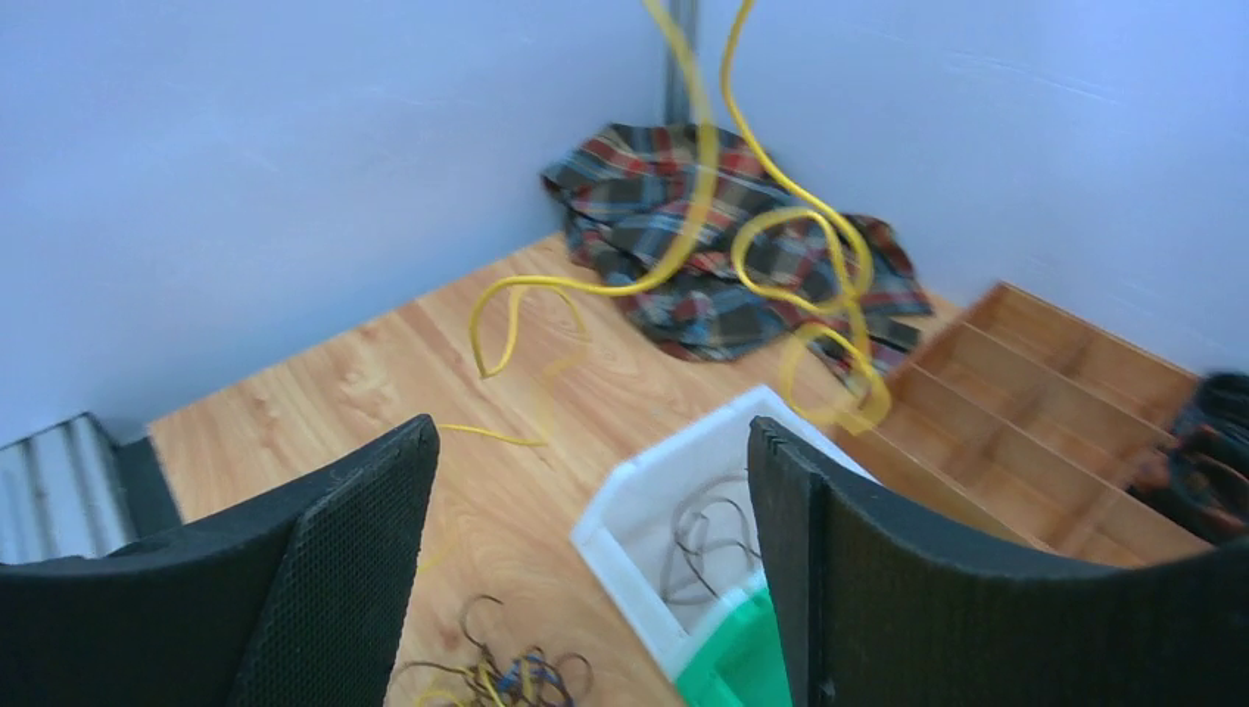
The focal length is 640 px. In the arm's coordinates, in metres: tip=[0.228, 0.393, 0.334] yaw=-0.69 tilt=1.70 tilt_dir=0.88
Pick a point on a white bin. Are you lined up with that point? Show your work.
White bin: pixel (650, 508)
Going straight down, the gripper lands: below the image
Offset right in the image ≈ 0.029 m
Offset up in the image ≈ 0.177 m
Image right, in the arm's axes = (cos(yaw), sin(yaw)) = (cos(-0.69), sin(-0.69)) = (0.771, -0.637)
Image up, in the arm's axes = (-sin(yaw), cos(yaw)) = (0.637, 0.771)
Move = offset right × image right + offset up × image up = 0.029 × (0.771, -0.637) + 0.177 × (0.637, 0.771) = (0.135, 0.118) m
Target = tip + move = (0.228, 0.393) + (0.135, 0.118) = (0.363, 0.511) m
Distance to move = √(0.135² + 0.118²) = 0.179 m
Lined up (within 0.02 m)? 0.179 ≥ 0.02, so no
